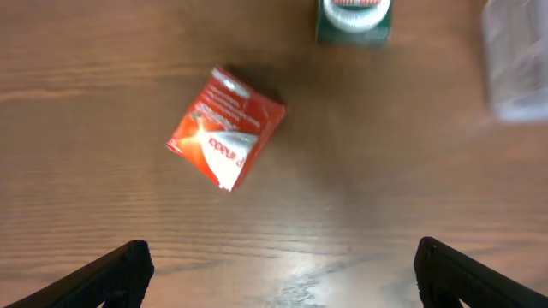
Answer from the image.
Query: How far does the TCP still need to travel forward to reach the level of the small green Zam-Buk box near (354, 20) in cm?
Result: 18.5 cm
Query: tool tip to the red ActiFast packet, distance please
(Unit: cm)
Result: 15.2 cm
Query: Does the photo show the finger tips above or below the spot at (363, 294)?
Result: above
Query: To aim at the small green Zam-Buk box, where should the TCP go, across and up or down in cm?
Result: 6.5 cm right, 7.1 cm up
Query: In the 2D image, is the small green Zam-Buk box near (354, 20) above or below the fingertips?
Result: above
